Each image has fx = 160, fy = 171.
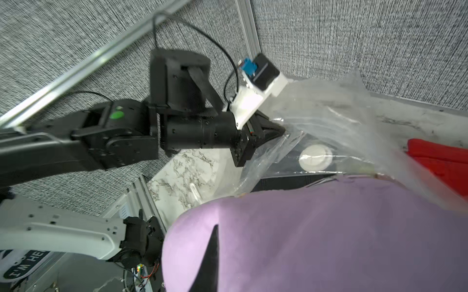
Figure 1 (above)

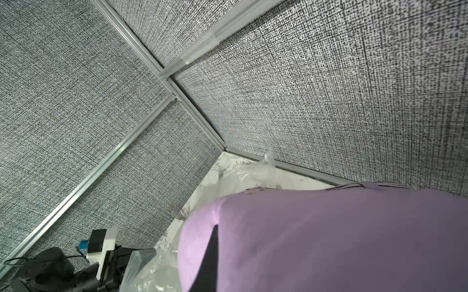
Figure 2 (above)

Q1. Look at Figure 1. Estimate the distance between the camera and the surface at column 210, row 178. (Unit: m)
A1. 0.566 m

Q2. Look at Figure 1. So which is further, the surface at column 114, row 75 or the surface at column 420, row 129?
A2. the surface at column 114, row 75

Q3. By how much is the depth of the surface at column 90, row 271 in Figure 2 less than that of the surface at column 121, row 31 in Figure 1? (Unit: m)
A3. 0.140 m

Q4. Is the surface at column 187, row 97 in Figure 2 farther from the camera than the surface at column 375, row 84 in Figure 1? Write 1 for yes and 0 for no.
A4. 1

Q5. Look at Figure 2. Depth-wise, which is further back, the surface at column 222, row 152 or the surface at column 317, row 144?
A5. the surface at column 222, row 152

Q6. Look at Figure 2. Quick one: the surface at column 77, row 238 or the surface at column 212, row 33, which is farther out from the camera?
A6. the surface at column 77, row 238

